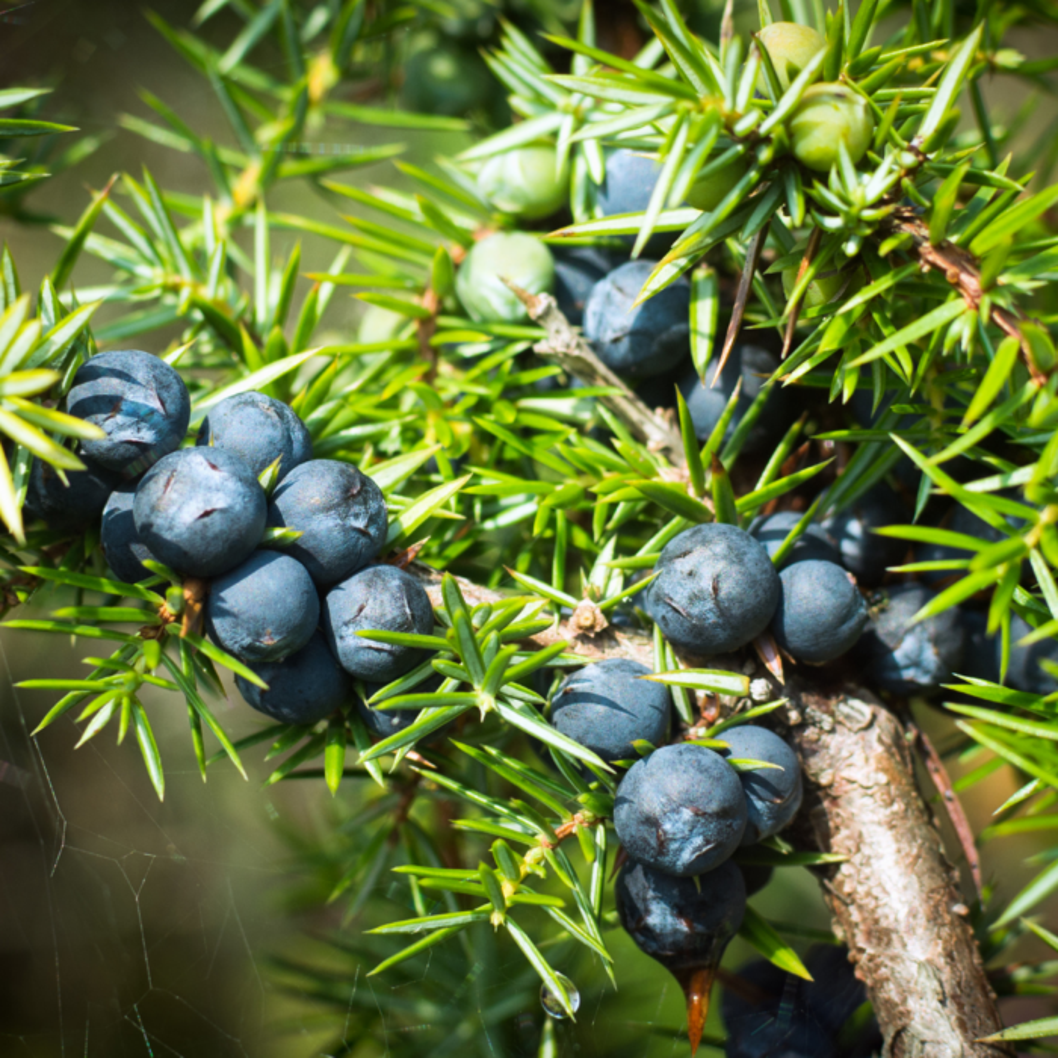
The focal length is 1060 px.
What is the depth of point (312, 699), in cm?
6.1
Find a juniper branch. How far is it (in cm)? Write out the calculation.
Pixel: (877, 848)
Edges: (428, 567), (1013, 1052)
Size in pixels = sqrt((1013 - 428)^2 + (1052 - 567)^2) = 760 px
Actual size: about 4.9 cm
Distance = focal length * actual size / size in pixels = 1060 * 4.9 / 760 = 6.8 cm
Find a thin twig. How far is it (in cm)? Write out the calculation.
Pixel: (599, 375)
Edges: (505, 280), (685, 464)
Size in pixels = sqrt((685 - 505)^2 + (464 - 280)^2) = 257 px
Actual size: about 1.7 cm
Distance = focal length * actual size / size in pixels = 1060 * 1.7 / 257 = 7.0 cm
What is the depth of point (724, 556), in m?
0.061
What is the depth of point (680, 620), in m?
0.062
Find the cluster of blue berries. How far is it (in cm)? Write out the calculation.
Pixel: (233, 535)
Edges: (76, 381), (414, 714)
Size in pixels = sqrt((414 - 76)^2 + (714 - 381)^2) = 474 px
Actual size: about 2.7 cm
Distance = focal length * actual size / size in pixels = 1060 * 2.7 / 474 = 6.0 cm
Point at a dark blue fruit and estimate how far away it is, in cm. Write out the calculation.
Pixel: (683, 925)
Edges: (659, 871), (697, 1046)
Size in pixels = sqrt((697 - 659)^2 + (1046 - 871)^2) = 179 px
Actual size: about 1.1 cm
Distance = focal length * actual size / size in pixels = 1060 * 1.1 / 179 = 6.5 cm
